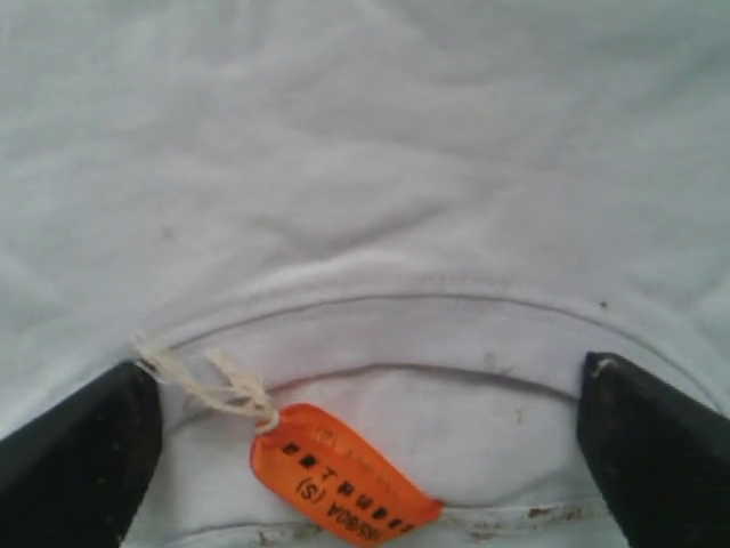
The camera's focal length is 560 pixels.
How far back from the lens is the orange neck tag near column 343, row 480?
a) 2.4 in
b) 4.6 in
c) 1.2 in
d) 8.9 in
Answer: b
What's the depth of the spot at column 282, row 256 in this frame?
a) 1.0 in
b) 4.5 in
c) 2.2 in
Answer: b
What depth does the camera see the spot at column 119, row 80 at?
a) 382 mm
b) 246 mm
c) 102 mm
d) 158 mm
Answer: c
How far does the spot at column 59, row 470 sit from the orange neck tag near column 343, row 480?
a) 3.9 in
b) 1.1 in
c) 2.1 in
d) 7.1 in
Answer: c
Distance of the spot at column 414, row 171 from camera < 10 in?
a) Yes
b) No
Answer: a
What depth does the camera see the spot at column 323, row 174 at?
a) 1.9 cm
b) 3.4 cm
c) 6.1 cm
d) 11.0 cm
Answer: d
